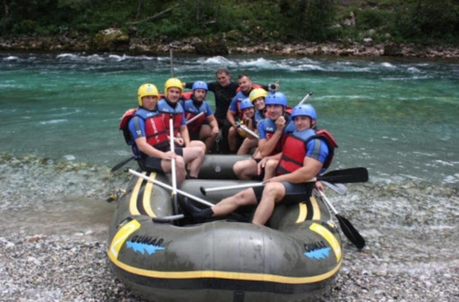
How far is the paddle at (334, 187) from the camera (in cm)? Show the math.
Edges: (321, 181), (344, 194)
Physical size ≈ 27.7 cm
Apparent size = sqrt((344 - 321)^2 + (194 - 181)^2) = 26 px
Focal length ≈ 450 px
Depth = focal length * physical size / apparent size = 450 * 27.7 / 26 = 479.4 cm
